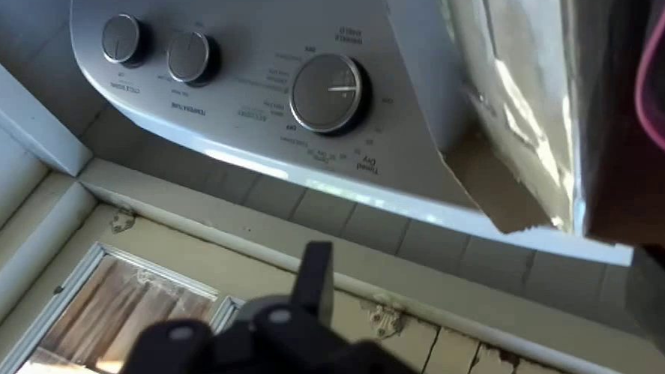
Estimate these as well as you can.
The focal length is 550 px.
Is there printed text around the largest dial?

Yes, there is printed text around the largest dial.

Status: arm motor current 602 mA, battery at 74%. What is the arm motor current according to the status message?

602 mA

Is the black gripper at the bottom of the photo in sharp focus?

No, the black gripper looks blurry.

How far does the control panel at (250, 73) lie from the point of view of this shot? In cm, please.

51.8cm

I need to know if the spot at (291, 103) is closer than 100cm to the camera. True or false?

true

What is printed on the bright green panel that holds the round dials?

The panel is grey, not green.

